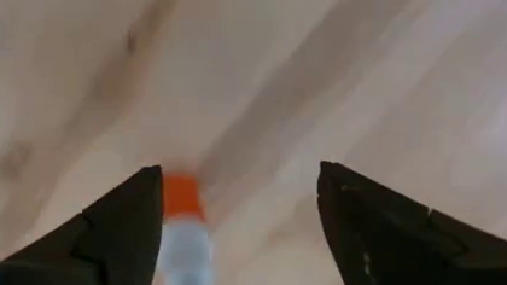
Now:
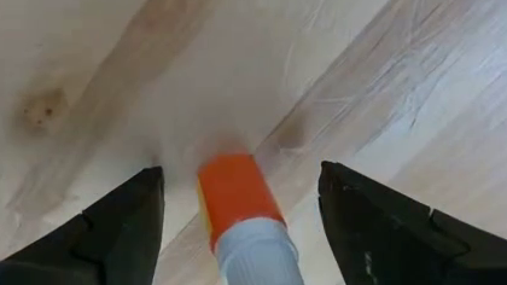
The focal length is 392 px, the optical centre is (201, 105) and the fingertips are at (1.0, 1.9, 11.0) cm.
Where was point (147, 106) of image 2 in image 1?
[101, 146]
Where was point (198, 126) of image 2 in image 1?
[145, 155]
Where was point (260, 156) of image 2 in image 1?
[199, 174]
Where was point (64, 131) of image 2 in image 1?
[34, 174]
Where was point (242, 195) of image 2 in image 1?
[182, 208]
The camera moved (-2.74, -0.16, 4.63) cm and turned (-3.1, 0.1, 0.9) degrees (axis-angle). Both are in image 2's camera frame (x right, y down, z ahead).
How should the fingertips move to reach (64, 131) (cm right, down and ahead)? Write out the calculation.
Match in image 1: (34, 174)
Lens distortion: small
Corrected for the turn = (34, 174) rotated by (3.1, -0.1, -0.9) degrees = (35, 155)
Disparity in x = 35 − 64 = -29 px
Pixels from centre = 35 − 201 = -166 px
Depth = (focal length × move right − pixels from centre × move ahead) / disparity = (392 × (-2.74) − (-166) × 4.63) / (-29) = (-1074.08 − (-768.58)) / (-29) = -305.5 / (-29) = 10.5 cm
Right of the camera = (x − centre x) × depth / focal length = (64 − 201) × 10.5 / 392 = -3.7 cm
Down from the camera = (y − centre y) × depth / focal length = (131 − 105) × 10.5 / 392 = 0.7 cm
Offset = (right, down, depth) − fingertips = (-3.7, 0.7, 10.5) − (1.0, 1.9, 11.0) = (-4.7, -1.2, -0.5) cm
Between the fingers? maybe
